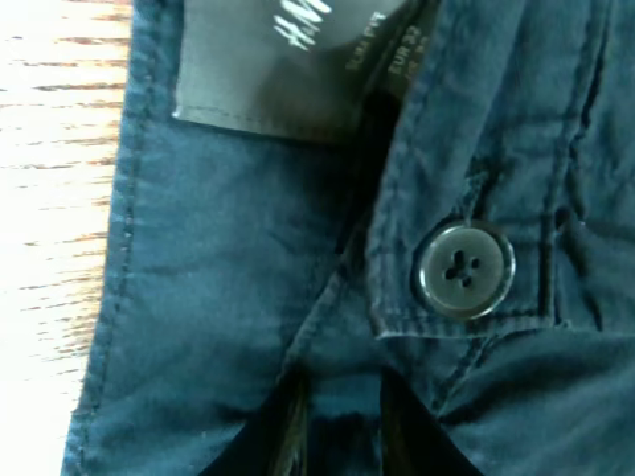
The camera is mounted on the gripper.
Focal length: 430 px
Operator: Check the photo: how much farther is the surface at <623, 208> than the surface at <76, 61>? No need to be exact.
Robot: It's 20 mm farther away.
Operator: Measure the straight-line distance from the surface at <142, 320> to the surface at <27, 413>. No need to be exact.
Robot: It comes to 30 mm.
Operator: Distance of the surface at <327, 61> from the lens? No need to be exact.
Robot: I'd say 68 mm.
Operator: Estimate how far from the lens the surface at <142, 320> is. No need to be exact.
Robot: 79 mm.
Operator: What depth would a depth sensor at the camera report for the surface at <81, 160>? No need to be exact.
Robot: It's about 70 mm away.
